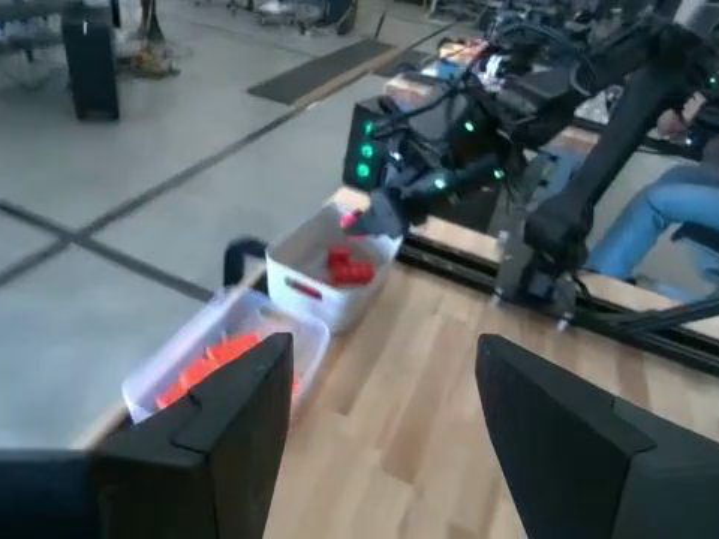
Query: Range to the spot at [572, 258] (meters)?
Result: 0.713 m
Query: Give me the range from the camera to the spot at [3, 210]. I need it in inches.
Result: 81.7 in
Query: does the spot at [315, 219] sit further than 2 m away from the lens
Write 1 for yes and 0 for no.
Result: 0
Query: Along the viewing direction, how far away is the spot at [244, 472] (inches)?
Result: 2.6 in
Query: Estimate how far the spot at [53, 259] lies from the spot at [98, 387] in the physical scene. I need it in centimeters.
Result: 71.5 cm
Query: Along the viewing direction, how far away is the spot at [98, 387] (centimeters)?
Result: 145.0 cm
